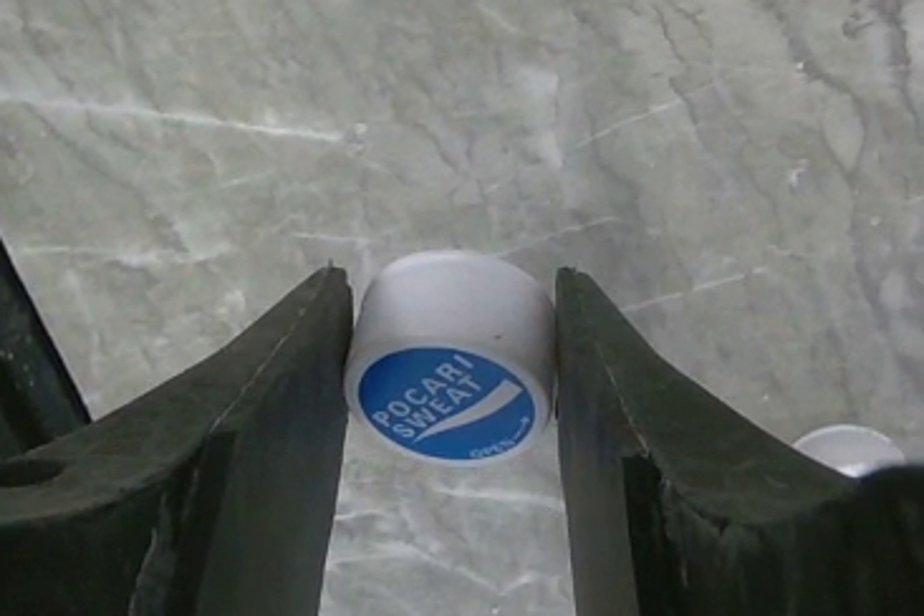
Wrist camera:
please estimate depth for the small white round plastic cap at [453, 352]
No need to be exact. Tell me briefly. -> I'd say 5 in.
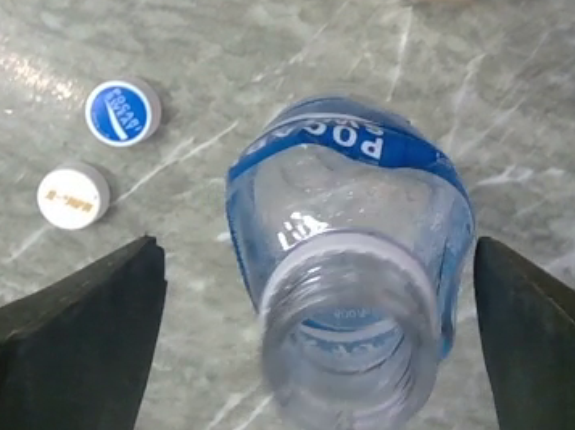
please estimate depth for the white cap at [74, 194]
No need to be exact. Tell me briefly. -> I'd say 11 in.
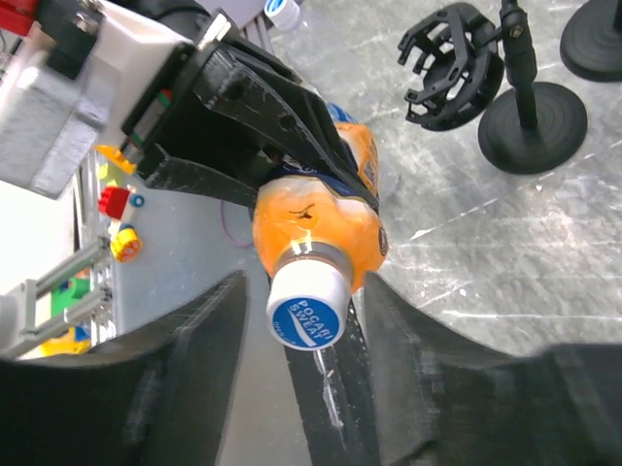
please estimate depth for the blue label at [305, 322]
No need to be exact. Tell me briefly. -> I'd say 5 in.
